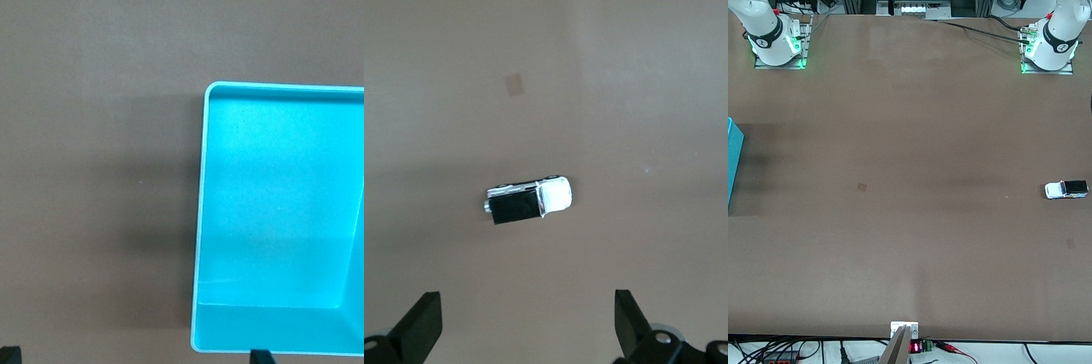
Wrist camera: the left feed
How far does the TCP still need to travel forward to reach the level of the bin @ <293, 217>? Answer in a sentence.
The axial distance from the jaws to the bin @ <293, 217> is 14.6 inches.
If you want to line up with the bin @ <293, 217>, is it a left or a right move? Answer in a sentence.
Relative to the end effector, the bin @ <293, 217> falls on the right.
